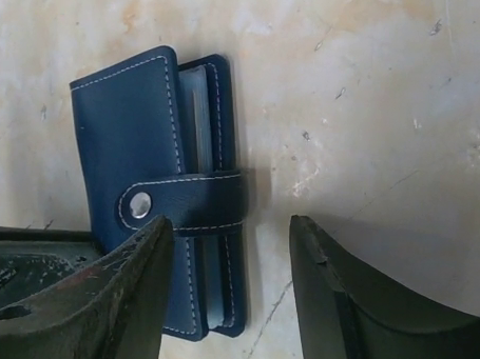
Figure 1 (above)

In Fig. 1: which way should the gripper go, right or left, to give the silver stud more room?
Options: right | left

right

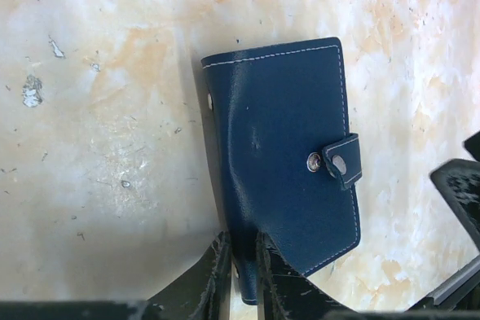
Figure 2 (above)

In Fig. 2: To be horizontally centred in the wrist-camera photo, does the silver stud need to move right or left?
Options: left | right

left

